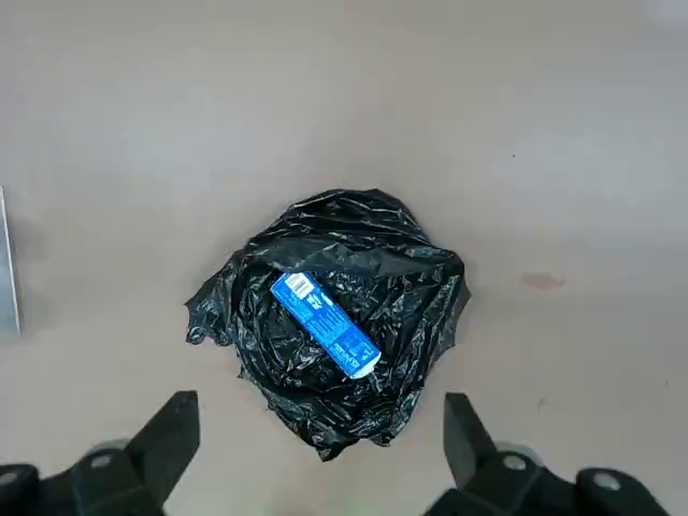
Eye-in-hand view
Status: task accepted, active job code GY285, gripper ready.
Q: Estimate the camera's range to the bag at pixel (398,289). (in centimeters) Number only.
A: 62.9
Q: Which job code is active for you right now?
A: Job code GY285
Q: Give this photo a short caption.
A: Blue packet on black plastic bag
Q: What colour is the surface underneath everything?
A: The surface is a pale beige-grey.
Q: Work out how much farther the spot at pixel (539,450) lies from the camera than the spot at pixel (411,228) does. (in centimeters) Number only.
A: 10.7
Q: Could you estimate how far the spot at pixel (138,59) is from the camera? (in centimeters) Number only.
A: 57.3
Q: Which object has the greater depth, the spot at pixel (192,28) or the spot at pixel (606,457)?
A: spot at pixel (606,457)
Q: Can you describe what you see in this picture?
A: I see a blue packet lying on a crumpled black plastic bag on a pale surface, with two dark gripper parts at the bottom edge.
